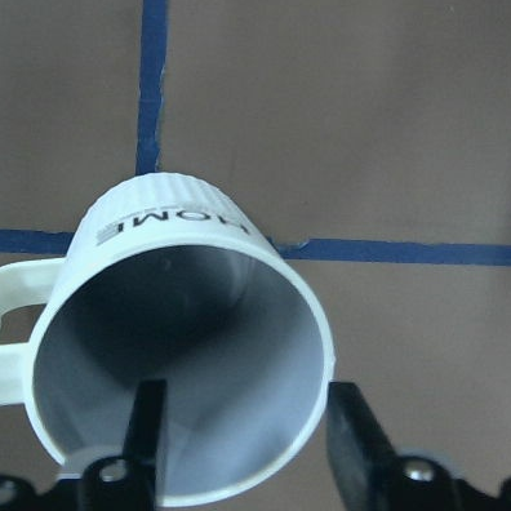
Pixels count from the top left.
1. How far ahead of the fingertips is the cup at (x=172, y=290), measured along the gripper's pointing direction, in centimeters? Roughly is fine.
9 centimeters.
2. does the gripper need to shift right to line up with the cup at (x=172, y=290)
No.
